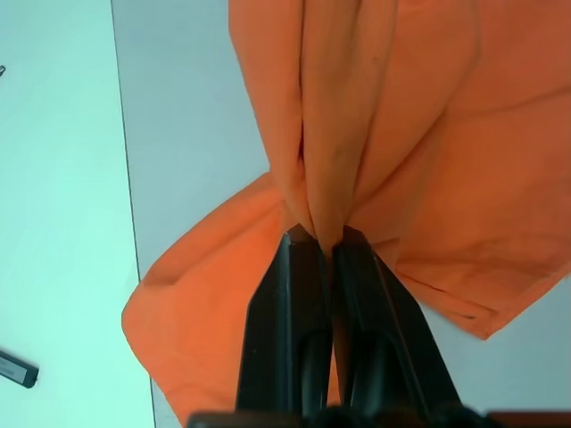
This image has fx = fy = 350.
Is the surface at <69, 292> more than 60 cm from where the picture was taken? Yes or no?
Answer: No
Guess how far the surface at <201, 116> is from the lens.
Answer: The depth is 31.0 cm.
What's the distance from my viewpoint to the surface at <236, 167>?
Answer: 28.5 cm.
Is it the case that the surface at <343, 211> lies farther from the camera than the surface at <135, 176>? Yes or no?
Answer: No
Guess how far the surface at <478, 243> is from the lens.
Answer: Roughly 19.6 cm from the viewpoint.
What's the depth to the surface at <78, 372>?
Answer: I'd estimate 30.8 cm.
